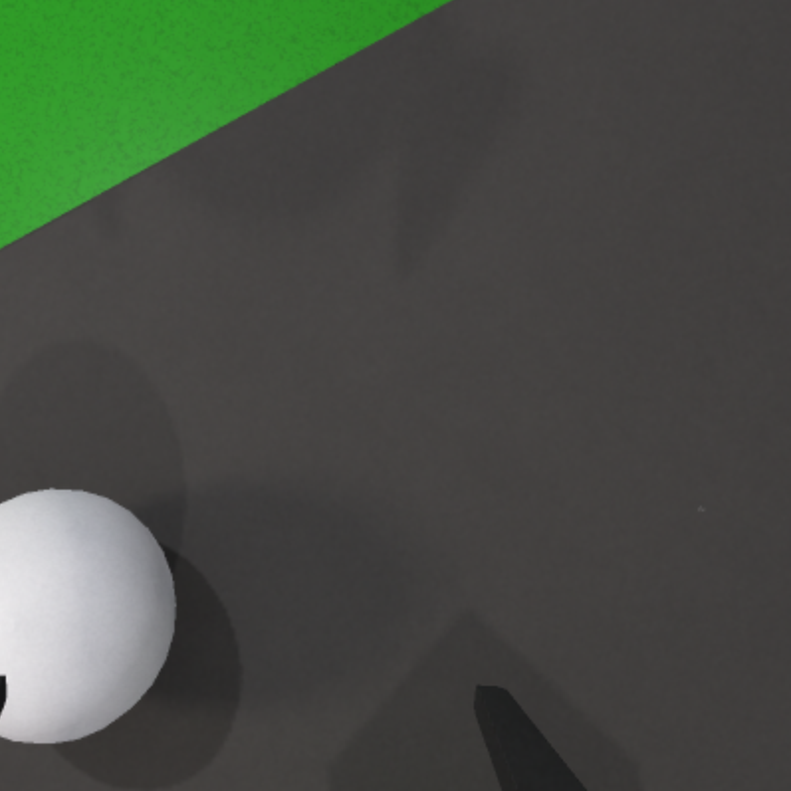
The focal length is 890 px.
Am I, at my fingertips, closer than 87mm to the ball?
yes
Say the move that gets the fingers lined up with the spot at pixel column 694, row 248. Use a full sentence.
Depth aside, aligning with the spot at pixel column 694, row 248 needs a move of 120mm right and 51mm up.
What's the forward offset of the spot at pixel column 694, row 248 from the fingertips along the tool axis? Use a full sentence.
To be level with the spot at pixel column 694, row 248, the gripper must still advance 116mm.
